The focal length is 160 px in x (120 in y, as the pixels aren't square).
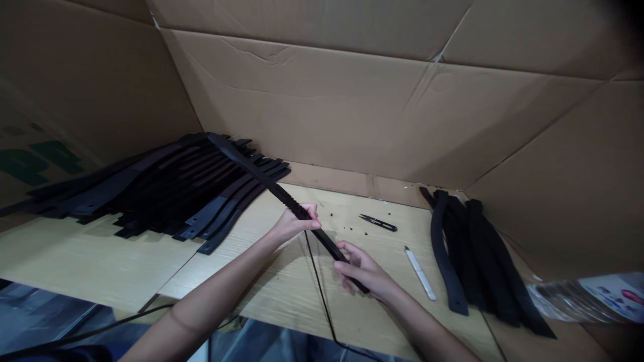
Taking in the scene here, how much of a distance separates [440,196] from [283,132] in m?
0.613

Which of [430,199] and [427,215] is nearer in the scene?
[427,215]

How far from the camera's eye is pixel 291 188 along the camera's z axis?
20.31 inches

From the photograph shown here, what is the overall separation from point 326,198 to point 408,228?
0.817 ft

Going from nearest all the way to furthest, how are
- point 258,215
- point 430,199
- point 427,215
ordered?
point 258,215 → point 427,215 → point 430,199

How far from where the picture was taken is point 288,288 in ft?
0.907

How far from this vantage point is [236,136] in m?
0.612

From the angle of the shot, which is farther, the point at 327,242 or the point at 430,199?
the point at 430,199

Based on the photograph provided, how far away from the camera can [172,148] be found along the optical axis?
1.321 ft

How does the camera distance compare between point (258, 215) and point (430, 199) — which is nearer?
point (258, 215)

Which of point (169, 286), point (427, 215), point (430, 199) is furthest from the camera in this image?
point (430, 199)

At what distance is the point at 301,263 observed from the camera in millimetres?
316

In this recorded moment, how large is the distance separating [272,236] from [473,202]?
0.622m

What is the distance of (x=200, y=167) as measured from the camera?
16.17 inches

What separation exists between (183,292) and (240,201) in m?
0.235

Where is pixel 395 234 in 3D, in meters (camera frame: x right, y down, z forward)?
(0.194, 0.180, 0.405)

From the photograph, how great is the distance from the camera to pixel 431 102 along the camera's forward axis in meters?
0.431

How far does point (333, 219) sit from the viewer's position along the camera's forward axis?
424 millimetres

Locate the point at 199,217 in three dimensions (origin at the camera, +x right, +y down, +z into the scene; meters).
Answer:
(-0.273, 0.108, 0.356)

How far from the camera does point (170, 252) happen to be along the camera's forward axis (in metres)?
0.308

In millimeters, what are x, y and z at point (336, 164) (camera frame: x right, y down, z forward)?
(64, -96, 633)

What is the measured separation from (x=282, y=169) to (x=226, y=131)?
30.1 centimetres

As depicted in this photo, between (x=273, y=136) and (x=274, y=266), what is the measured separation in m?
0.535
